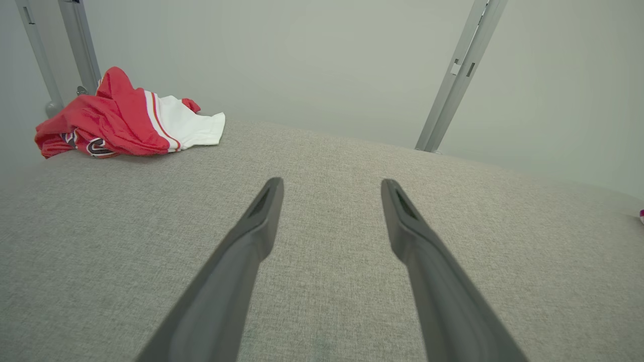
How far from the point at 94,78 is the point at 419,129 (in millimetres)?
977

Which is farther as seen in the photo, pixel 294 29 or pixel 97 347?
pixel 294 29

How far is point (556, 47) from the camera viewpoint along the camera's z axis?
1.888 feet

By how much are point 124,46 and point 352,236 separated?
824 millimetres

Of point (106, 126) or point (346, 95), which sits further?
point (346, 95)

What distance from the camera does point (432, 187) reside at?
32.6 cm

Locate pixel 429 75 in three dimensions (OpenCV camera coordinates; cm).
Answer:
(28.4, -25.6, 63.7)

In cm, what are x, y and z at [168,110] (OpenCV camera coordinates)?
(-22.4, -9.1, 35.5)

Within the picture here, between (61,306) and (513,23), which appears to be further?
(513,23)

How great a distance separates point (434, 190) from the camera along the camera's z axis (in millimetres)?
323

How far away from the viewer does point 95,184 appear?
0.24 meters

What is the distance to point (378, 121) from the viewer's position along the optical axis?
2.358 feet

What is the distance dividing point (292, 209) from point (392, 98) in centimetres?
54.1

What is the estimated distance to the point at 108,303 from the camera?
15.8cm

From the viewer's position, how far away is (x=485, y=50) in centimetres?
60.0

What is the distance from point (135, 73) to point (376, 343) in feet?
2.90

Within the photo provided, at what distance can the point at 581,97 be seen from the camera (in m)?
0.63

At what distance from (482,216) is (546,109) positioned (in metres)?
0.62

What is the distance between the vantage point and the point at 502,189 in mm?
359

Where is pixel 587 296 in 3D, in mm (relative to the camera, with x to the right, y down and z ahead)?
(254, 119, 217)

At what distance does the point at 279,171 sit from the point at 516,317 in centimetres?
26.6

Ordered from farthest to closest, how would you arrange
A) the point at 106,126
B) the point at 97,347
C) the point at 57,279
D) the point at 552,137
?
the point at 552,137 → the point at 106,126 → the point at 57,279 → the point at 97,347

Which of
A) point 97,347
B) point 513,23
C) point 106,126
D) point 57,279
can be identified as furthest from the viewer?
point 513,23
